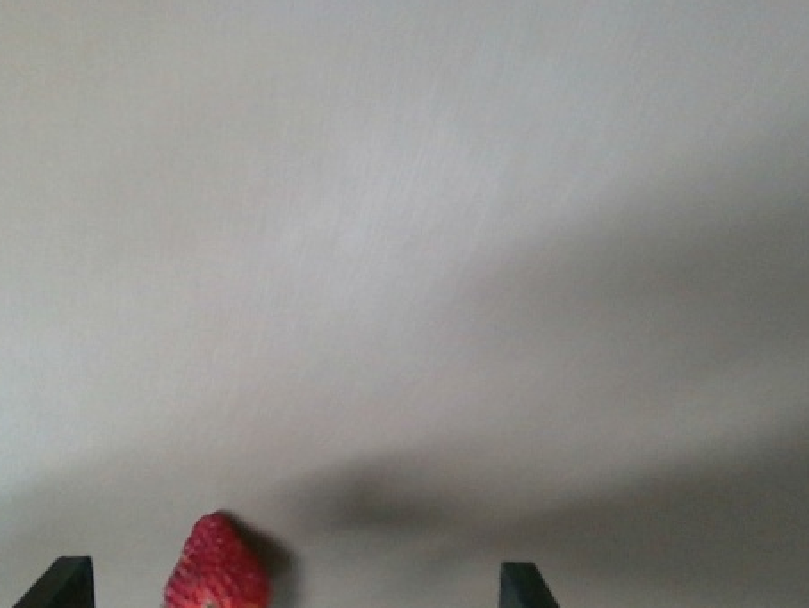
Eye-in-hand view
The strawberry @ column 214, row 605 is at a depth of 21 cm.
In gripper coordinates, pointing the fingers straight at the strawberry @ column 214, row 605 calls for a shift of 3 cm left and 3 cm down.
